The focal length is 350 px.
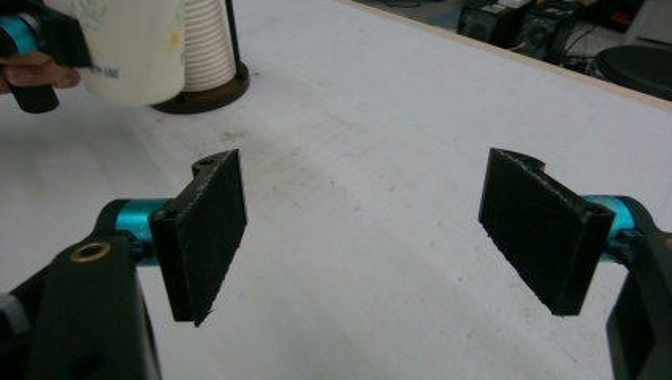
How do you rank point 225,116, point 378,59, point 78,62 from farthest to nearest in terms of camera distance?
1. point 378,59
2. point 225,116
3. point 78,62

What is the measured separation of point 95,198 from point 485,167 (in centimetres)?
29.5

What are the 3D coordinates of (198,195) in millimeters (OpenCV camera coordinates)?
(-32, 1, 80)

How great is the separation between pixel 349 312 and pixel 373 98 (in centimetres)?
22.7

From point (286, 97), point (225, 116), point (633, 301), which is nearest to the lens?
point (633, 301)

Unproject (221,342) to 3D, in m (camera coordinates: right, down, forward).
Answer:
(-0.059, 0.079, 0.176)

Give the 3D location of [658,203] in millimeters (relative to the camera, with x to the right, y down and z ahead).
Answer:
(232, 10, 246)

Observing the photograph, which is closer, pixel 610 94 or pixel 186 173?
pixel 186 173

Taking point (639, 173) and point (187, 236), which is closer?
point (187, 236)

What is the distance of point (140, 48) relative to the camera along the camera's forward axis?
6.84 inches

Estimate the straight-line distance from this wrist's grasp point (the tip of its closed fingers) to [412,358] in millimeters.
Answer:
101

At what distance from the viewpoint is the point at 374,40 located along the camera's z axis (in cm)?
45.4

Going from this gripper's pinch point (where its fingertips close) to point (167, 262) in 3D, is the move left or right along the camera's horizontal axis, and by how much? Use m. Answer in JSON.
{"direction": "left", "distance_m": 0.044}

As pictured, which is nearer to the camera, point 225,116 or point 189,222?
point 189,222

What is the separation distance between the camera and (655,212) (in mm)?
240

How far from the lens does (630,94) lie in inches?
14.11

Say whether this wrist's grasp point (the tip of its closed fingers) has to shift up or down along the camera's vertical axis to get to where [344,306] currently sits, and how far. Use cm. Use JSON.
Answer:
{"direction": "down", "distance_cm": 5.8}

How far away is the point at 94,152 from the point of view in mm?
285

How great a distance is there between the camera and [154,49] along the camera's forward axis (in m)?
0.179

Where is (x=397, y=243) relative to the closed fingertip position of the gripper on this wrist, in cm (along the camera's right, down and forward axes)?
(3.0, 2.8, 10.8)

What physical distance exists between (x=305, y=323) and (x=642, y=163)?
0.296 meters

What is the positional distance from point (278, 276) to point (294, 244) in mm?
24

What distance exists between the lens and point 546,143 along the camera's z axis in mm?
295

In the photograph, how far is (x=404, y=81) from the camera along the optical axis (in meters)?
0.372

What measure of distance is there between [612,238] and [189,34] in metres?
0.325

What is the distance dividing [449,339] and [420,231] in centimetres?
7.0

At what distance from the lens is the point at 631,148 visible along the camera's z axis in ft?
0.955
